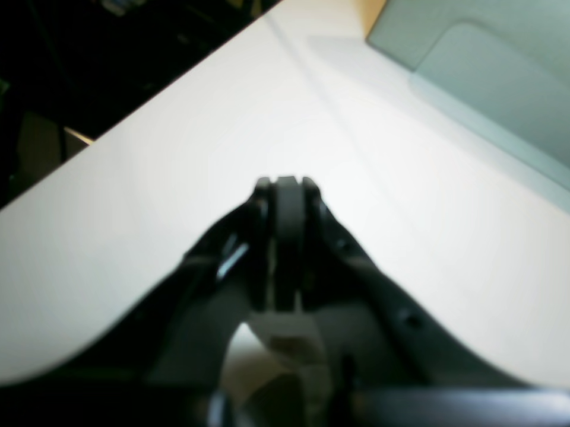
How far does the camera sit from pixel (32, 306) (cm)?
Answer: around 23.8 centimeters
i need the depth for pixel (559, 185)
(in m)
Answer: around 0.529 meters
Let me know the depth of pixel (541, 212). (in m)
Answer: around 0.476 meters
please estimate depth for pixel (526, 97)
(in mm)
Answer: around 526 millimeters
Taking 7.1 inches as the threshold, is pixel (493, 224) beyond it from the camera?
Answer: yes
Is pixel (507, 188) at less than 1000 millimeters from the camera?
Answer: yes
